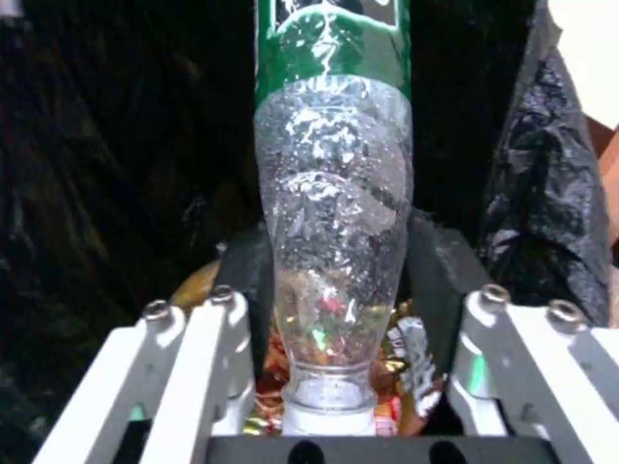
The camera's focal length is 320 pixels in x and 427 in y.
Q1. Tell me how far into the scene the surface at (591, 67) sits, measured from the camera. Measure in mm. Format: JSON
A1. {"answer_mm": 335}

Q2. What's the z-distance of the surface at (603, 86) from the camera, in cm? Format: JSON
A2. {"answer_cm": 33.1}

